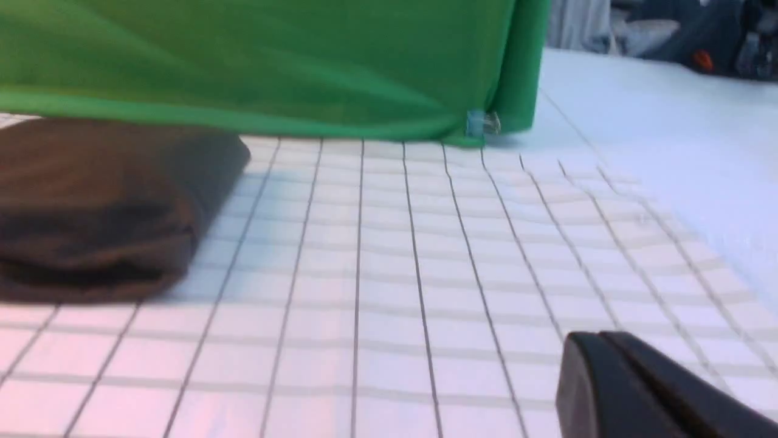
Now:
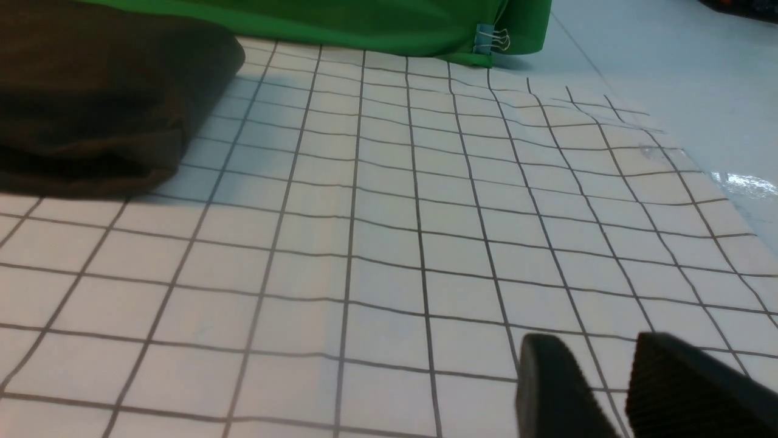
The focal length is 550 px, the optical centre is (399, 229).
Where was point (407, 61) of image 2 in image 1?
[404, 148]
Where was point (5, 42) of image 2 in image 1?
[25, 161]
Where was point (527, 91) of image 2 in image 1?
[521, 169]
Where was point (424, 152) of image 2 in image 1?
[424, 237]
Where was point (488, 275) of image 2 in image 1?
[494, 356]
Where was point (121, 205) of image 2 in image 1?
[134, 311]
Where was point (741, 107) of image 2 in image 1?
[731, 169]
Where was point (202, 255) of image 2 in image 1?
[213, 354]
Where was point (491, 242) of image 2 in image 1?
[495, 323]
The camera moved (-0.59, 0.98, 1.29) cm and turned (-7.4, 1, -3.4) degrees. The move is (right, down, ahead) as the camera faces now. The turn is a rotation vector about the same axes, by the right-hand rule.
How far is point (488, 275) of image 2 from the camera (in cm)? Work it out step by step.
Same point in image 1: (494, 356)
Lens distortion: small
With the camera's turn undone = (494, 356) rotated by (7.4, -1, 3.4) degrees = (477, 288)
Parallax in y = 288 - 275 = 13 px
Pixels from centre = 288 - 229 = 59 px
Depth = (focal length * move down - pixels from centre * move ahead) / parallax = (550 * 0.98 - 59 * 1.29) / 13 = (539 - 76.11) / 13 = 462.89 / 13 = 35.6 cm
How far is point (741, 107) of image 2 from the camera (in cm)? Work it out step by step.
Same point in image 1: (731, 169)
Lens distortion: small
With the camera's turn undone = (731, 169) rotated by (7.4, -1, 3.4) degrees = (730, 117)
Parallax in x = 730 - 741 = -11 px
Pixels from centre = 730 - 399 = 331 px
Depth = (focal length * move right - pixels from centre * move ahead) / parallax = (550 * (-0.59) - 331 * 1.29) / (-11) = (-324.5 - 426.99) / (-11) = -751.49 / (-11) = 68.3 cm
